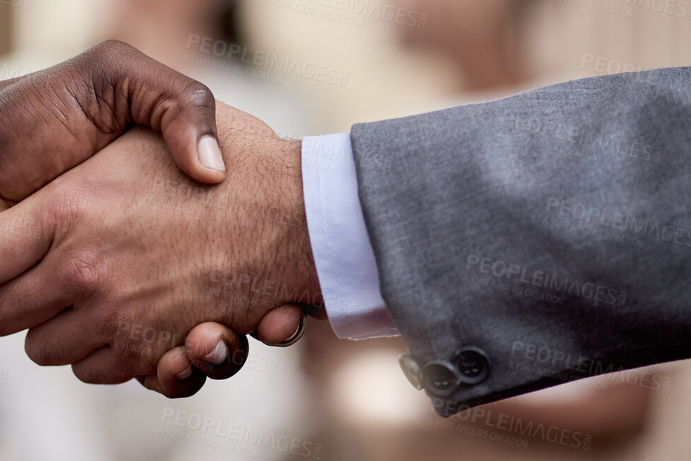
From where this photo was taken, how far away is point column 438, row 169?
It's roughly 33.1cm from the lens.
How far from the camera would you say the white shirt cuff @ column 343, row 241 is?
35.4cm, roughly.
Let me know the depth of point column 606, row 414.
About 49.8cm from the camera.
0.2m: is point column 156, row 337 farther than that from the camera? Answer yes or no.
Yes
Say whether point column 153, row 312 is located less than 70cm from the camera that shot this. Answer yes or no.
Yes
